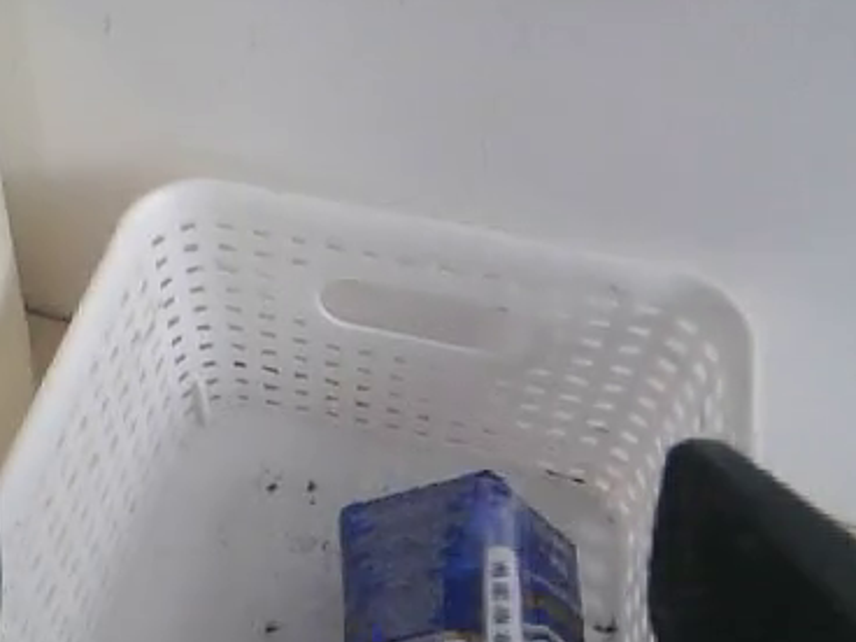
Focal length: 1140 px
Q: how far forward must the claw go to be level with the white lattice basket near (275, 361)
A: 7.1in
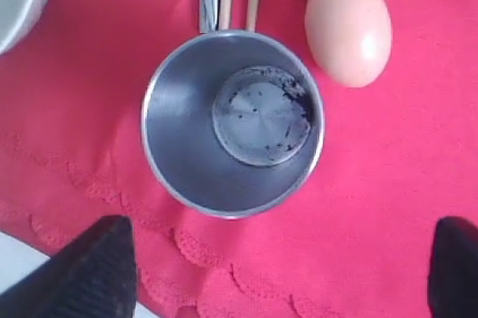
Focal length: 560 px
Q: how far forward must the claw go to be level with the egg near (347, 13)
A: 6.4in
